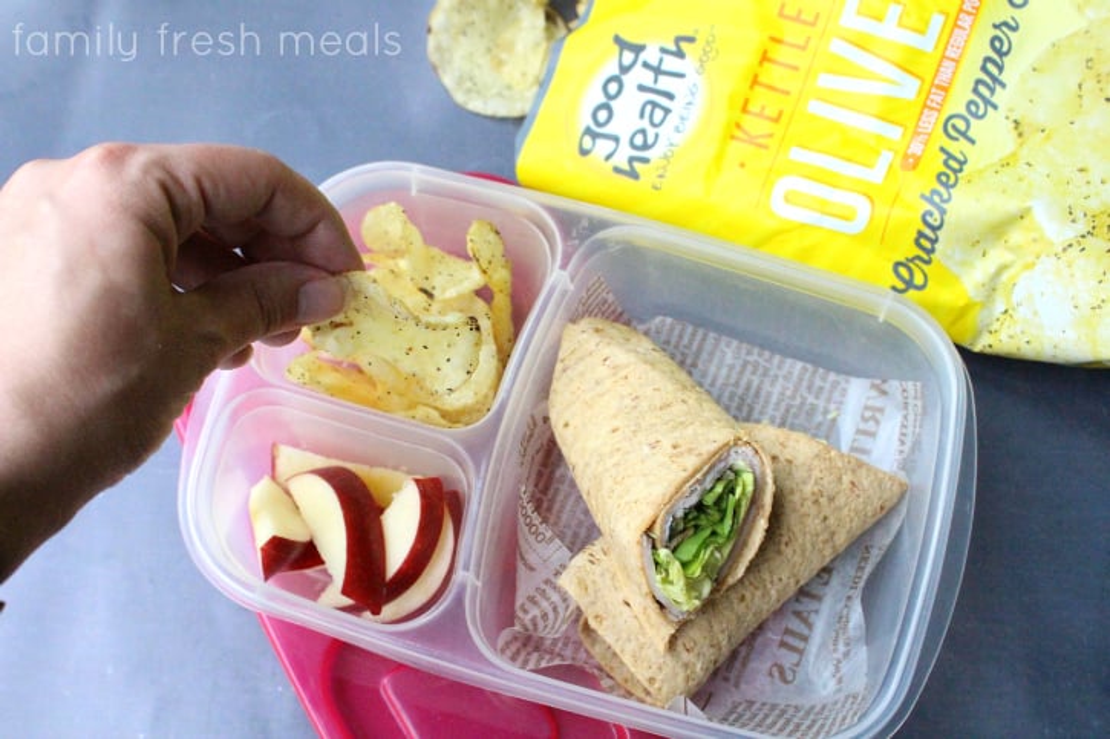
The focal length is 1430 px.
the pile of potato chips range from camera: 49.6 centimeters
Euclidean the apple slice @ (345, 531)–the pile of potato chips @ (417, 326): 7.5 centimeters
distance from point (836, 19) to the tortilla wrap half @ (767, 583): 21.8 centimeters
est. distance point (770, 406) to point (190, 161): 24.4 centimeters
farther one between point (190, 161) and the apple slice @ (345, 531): the apple slice @ (345, 531)
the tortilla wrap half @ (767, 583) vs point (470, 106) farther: point (470, 106)
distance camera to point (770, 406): 54.6 centimeters
